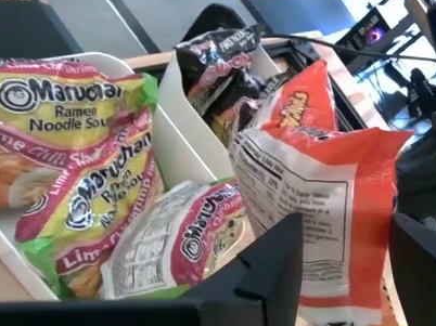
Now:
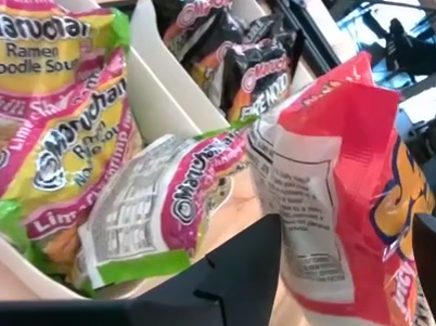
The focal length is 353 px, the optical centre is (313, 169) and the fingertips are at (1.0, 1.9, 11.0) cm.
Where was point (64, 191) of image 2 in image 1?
[91, 230]
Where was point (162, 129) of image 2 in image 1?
[182, 176]
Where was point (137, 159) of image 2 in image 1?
[157, 203]
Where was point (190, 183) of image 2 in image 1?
[199, 224]
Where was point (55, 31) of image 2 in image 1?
[96, 94]
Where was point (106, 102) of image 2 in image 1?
[133, 153]
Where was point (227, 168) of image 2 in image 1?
[236, 211]
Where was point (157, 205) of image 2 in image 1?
[169, 243]
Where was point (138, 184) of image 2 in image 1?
[154, 225]
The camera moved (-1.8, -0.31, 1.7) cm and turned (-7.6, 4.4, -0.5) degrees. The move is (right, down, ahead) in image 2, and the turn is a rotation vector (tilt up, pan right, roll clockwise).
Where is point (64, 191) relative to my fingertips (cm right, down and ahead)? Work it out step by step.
Same point in image 1: (91, 230)
Lens distortion: small
Corrected for the turn = (91, 230) rotated by (7.6, -4.4, 0.5) degrees = (54, 182)
Shift in x = 54 - 64 = -10 px
Pixels from centre = 54 - 313 = -259 px
Depth = (focal length × move right - pixels from centre × move ahead) / shift = (353 × (-1.8) - (-259) × 1.7) / (-10) = (-635.4 - (-440.3)) / (-10) = -195.1 / (-10) = 19.5 cm
Right of the camera ≈ -14.0 cm
Down from the camera ≈ 1.2 cm
Offset = (right, down, depth) - fingertips = (-14.0, 1.2, 19.5) - (1.0, 1.9, 11.0) = (-15.0, -0.7, 8.5) cm
Between the fingers? no
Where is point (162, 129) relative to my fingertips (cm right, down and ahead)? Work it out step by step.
Same point in image 1: (182, 176)
Lens distortion: small
Corrected for the turn = (182, 176) rotated by (7.6, -4.4, 0.5) degrees = (149, 127)
Shift in x = 149 - 162 = -13 px
Pixels from centre = 149 - 313 = -164 px
Depth = (focal length × move right - pixels from centre × move ahead) / shift = (353 × (-1.8) - (-164) × 1.7) / (-13) = (-635.4 - (-278.8)) / (-13) = -356.6 / (-13) = 27.4 cm
Right of the camera ≈ -11.9 cm
Down from the camera ≈ -3.1 cm
Offset = (right, down, depth) - fingertips = (-11.9, -3.1, 27.4) - (1.0, 1.9, 11.0) = (-12.9, -5.0, 16.4) cm
Between the fingers? no
